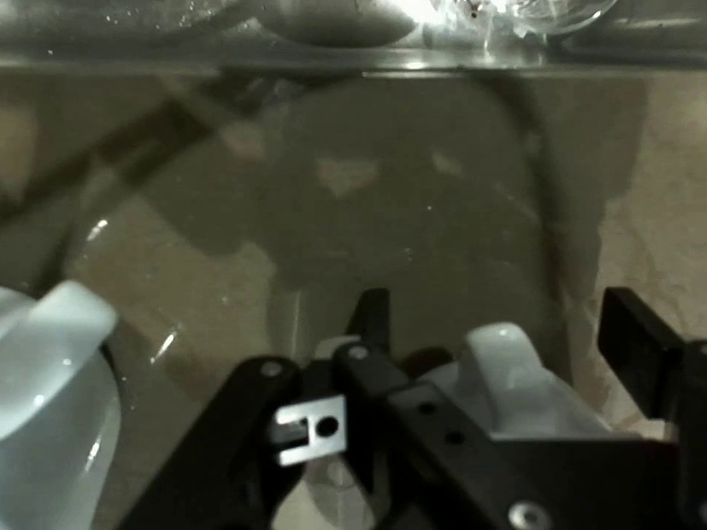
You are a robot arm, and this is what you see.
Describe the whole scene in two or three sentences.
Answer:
A black gripper reaches in from the bottom, with glossy white objects near it and at the lower left. Behind it is a shiny brownish surface crossed by dark shadows or reflections. A bright metallic strip with shiny, rounded shapes runs along the top.
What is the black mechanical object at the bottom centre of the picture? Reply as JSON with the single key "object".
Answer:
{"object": "gripper"}
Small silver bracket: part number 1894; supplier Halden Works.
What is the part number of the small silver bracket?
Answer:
Part number 1894
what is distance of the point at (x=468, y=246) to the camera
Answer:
16.3 cm
